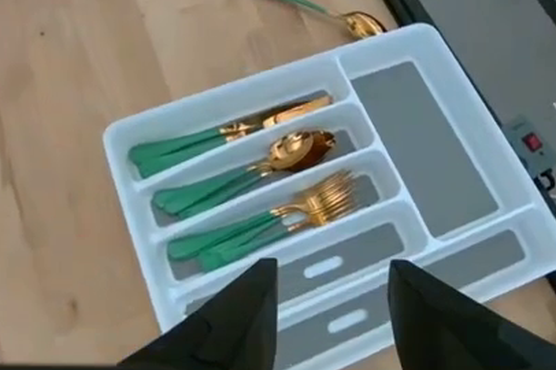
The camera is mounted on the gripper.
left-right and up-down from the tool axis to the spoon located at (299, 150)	left by 0.5 centimeters, down by 5.9 centimeters
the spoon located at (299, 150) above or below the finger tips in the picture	above
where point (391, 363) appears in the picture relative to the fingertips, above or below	below
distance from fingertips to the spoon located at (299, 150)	35.8 centimeters
